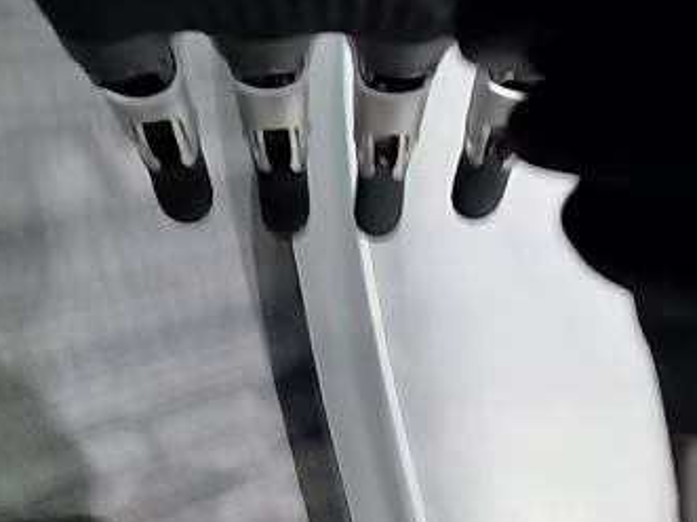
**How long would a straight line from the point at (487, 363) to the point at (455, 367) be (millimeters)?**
17 mm

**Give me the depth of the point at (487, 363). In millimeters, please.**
336 mm

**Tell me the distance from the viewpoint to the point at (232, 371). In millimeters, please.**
668 mm

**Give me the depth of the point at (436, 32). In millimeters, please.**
84 mm

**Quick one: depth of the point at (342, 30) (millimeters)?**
90 mm

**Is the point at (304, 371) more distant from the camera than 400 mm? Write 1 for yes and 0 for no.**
1

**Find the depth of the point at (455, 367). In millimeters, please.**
342 mm

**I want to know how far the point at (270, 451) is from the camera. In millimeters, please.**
681 mm

